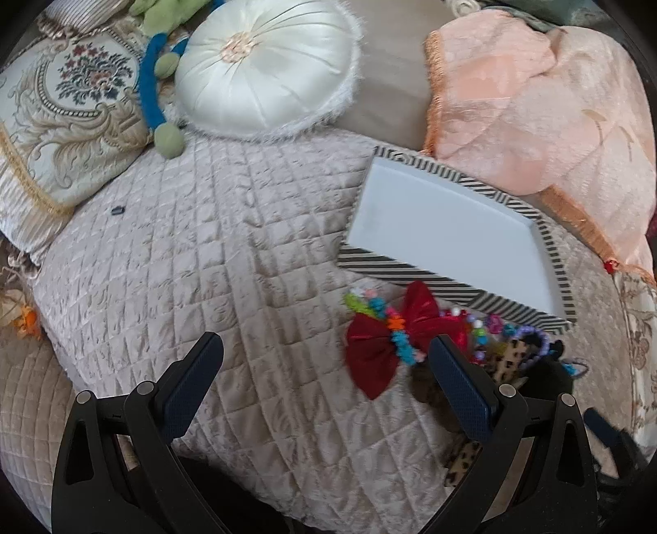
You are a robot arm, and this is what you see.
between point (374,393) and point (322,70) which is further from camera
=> Point (322,70) is further.
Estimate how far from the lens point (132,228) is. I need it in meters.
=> That's 0.264 m.
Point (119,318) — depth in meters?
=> Its depth is about 0.194 m.
